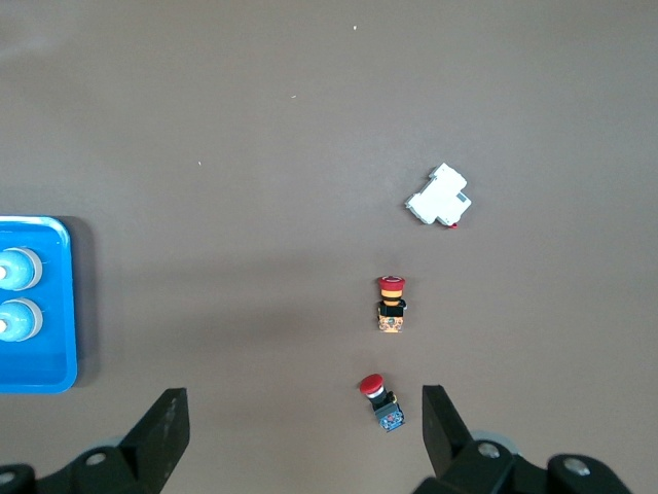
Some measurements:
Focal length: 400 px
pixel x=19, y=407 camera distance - 0.62 metres
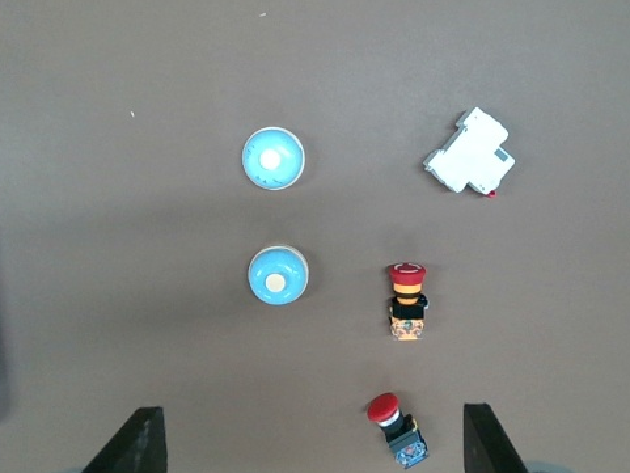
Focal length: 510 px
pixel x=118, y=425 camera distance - 0.59 metres
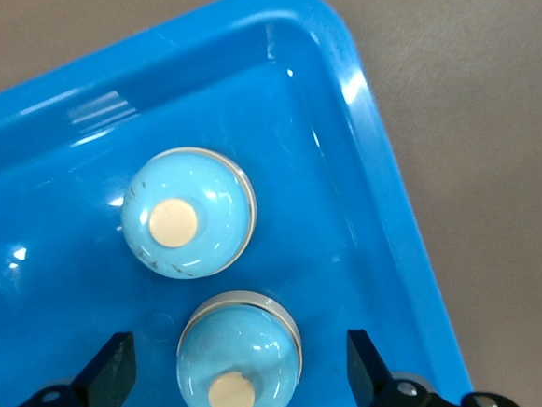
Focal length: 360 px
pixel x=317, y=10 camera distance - 0.15 metres
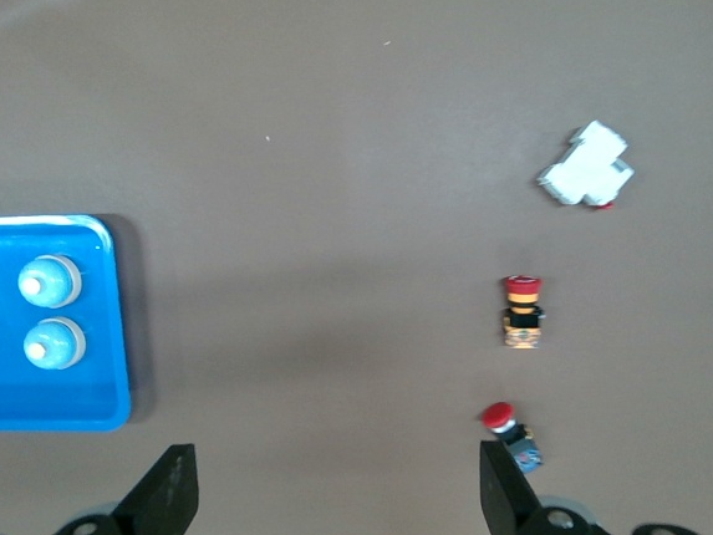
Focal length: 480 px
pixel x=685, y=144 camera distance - 0.50 metres
